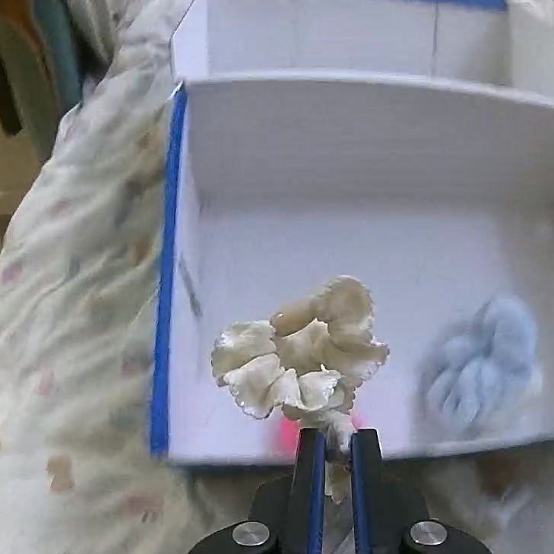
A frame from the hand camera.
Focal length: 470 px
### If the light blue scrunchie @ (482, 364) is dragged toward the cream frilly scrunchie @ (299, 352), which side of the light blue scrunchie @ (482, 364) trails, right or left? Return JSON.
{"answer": "right"}

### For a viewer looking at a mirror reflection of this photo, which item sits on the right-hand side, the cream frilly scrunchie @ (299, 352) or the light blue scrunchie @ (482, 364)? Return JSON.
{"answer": "the cream frilly scrunchie"}

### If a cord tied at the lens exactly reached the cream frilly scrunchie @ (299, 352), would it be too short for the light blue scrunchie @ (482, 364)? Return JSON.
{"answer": "yes"}

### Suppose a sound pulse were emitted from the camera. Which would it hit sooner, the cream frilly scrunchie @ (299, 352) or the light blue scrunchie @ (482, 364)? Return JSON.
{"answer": "the cream frilly scrunchie"}

